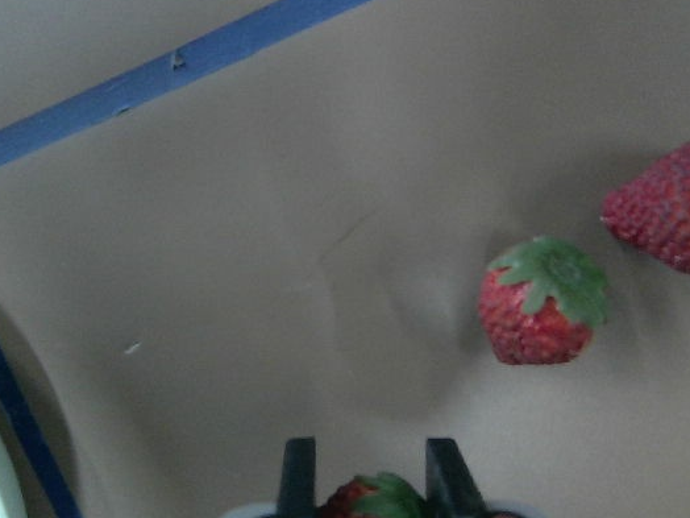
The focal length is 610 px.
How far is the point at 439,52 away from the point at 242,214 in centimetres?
7.0

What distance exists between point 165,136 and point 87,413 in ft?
0.314

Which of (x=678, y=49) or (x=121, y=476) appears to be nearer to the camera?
(x=678, y=49)

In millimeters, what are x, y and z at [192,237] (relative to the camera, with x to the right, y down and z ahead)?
(-46, -6, 182)

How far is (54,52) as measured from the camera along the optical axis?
174 mm

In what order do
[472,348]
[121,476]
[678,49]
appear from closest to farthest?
[678,49] → [472,348] → [121,476]

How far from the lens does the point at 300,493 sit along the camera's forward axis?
12.9 centimetres

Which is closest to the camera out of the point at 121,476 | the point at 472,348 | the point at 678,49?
the point at 678,49

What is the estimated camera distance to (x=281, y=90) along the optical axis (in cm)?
16.9

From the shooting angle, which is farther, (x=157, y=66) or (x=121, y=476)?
(x=121, y=476)

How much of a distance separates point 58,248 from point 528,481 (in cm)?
16.1

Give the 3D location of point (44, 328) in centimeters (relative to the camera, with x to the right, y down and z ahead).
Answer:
(-9.7, 2.3, 19.5)

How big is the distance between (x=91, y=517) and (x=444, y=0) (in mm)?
200

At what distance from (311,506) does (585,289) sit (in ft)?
0.265

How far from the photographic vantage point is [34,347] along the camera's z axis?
0.196 meters

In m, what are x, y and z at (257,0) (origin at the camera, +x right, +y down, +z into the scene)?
(-0.024, -0.070, 0.164)

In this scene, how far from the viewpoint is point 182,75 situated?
6.74 inches

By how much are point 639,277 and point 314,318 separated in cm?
9.1

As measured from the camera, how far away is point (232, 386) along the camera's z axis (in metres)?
0.192

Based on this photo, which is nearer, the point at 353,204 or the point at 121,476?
the point at 353,204

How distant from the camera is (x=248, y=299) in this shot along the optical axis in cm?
18.4

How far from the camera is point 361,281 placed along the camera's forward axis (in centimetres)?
17.9

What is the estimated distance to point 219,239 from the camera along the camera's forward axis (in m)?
0.181
